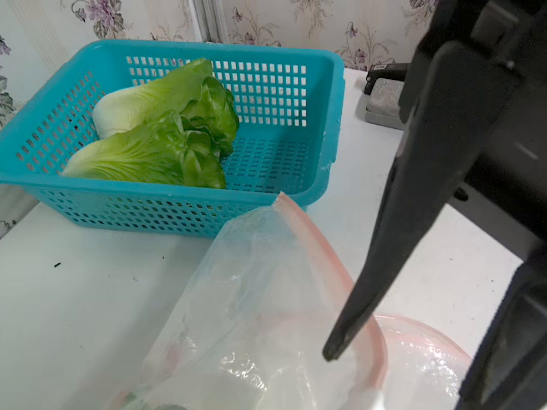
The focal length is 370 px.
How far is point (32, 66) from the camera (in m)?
0.48
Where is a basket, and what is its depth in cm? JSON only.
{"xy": [287, 85], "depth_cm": 51.4}
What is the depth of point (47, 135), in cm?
43.7
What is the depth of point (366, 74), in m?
0.65
